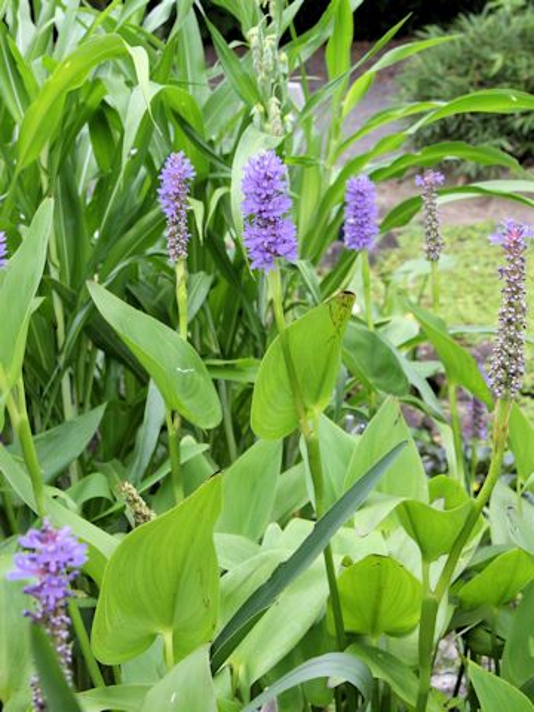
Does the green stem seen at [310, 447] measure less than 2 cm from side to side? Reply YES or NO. YES.
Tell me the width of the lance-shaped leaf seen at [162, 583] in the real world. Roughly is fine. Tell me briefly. Approximately 8 cm.
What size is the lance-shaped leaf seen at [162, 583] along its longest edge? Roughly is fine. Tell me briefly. About 14 cm, I think.
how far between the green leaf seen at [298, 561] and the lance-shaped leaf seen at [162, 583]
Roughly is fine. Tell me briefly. About 10 cm, straight-line.
